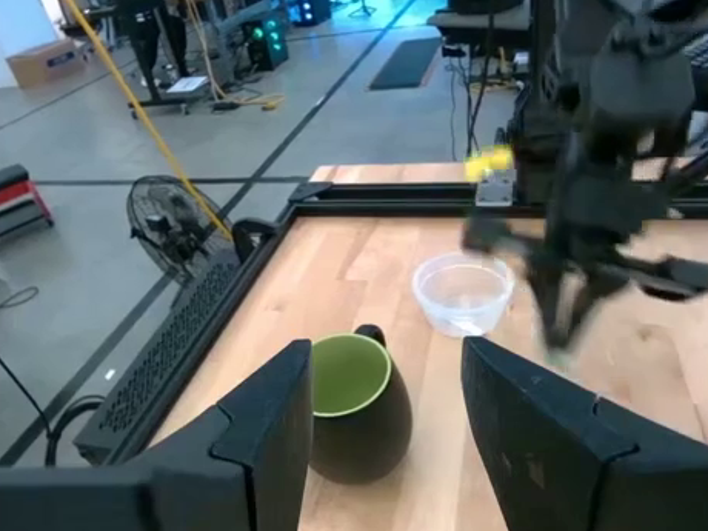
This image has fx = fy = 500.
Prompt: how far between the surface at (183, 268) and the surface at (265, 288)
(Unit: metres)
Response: Roughly 1.3 metres in a straight line.

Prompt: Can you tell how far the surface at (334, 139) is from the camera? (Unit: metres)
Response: Its depth is about 3.4 metres.

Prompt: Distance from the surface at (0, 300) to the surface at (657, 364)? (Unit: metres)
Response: 2.8 metres or so.

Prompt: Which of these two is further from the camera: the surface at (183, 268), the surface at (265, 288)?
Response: The farther one is the surface at (183, 268).

